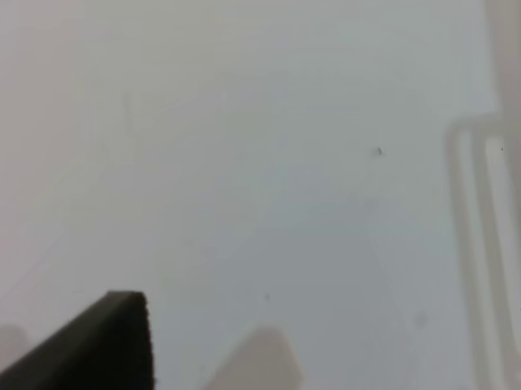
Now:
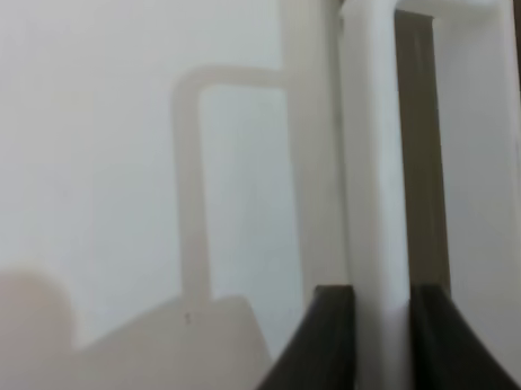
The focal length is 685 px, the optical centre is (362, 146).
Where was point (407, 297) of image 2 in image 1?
moved
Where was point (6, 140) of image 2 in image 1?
[123, 161]
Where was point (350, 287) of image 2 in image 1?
on the gripper
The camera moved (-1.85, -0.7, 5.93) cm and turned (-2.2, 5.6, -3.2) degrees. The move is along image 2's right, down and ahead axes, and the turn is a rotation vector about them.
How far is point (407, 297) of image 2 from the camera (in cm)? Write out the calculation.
Match in image 1: it moved, so can't triangulate
Depth by eye ≈ 10.9 cm
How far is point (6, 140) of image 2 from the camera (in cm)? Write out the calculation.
Match in image 1: (123, 161)
Lens distortion: small
With the camera's turn undone = (123, 161) rotated by (2.2, -5.6, 3.2) degrees = (45, 119)
Shift in x = 45 - 6 = 39 px
Pixels from centre = 45 - 362 = -317 px
Depth = (focal length × move right - pixels from centre × move ahead) / shift = (685 × (-1.85) - (-317) × 5.93) / 39 = (-1267.25 - (-1879.81)) / 39 = 612.56 / 39 = 15.7 cm
